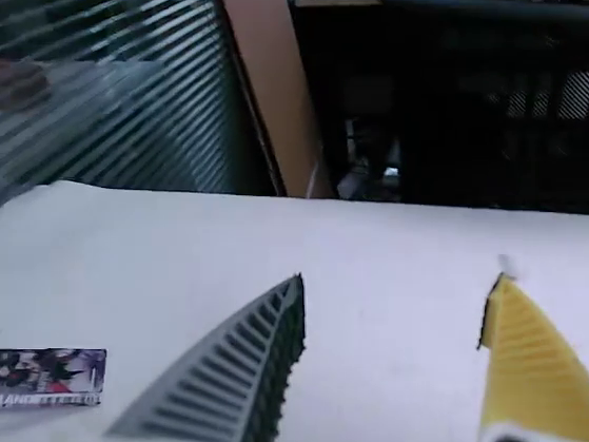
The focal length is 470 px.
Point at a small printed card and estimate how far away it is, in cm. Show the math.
Location: (47, 378)
Endpoints: (52, 348), (53, 405)
Size in the image = √((53 − 52)² + (405 − 348)²) = 57 px
Real size ≈ 4.5 cm
Depth = focal length × real size ÷ size in the image = 470 × 4.5 ÷ 57 = 37.1 cm
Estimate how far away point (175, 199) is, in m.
0.596
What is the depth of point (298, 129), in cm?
139.8
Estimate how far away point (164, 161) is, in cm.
88.8
